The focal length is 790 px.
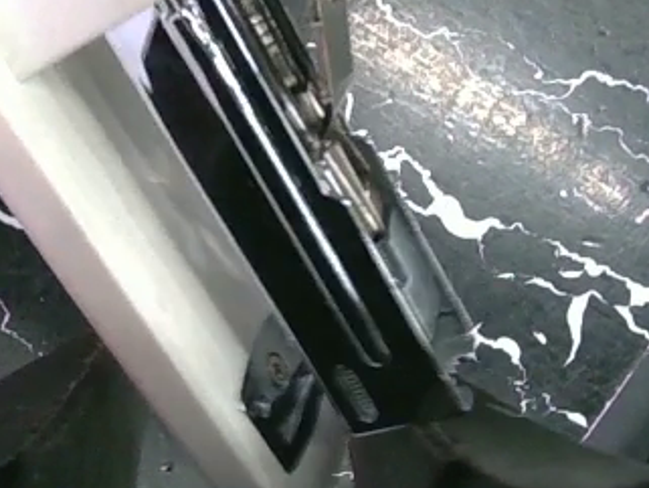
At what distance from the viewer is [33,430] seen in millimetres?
81

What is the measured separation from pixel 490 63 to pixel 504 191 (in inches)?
1.49

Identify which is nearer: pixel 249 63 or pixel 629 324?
pixel 249 63

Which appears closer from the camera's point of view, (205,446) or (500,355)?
(205,446)

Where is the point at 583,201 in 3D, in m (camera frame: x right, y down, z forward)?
(0.077, -0.013, 0.244)

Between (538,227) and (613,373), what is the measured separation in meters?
0.053

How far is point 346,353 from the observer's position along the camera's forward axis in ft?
0.319

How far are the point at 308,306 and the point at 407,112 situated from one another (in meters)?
0.147

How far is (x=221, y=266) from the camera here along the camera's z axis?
95mm

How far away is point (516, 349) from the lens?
249 millimetres

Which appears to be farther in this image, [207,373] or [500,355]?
[500,355]

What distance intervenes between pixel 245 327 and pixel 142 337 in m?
0.014

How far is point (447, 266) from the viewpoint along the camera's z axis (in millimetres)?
242

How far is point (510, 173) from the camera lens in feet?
0.786

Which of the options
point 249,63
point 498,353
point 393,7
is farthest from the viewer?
point 498,353

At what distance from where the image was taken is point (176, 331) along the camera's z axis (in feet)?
0.293

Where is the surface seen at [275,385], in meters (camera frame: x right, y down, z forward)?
(-0.006, 0.018, 0.099)

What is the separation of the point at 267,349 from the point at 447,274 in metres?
0.150

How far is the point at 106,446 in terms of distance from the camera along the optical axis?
9.6cm

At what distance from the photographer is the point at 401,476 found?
0.086 metres

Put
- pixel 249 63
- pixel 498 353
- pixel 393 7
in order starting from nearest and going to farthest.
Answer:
pixel 249 63 → pixel 393 7 → pixel 498 353

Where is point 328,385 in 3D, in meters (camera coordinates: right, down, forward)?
(0.000, 0.018, 0.101)

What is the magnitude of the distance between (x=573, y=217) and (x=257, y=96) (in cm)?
18.0
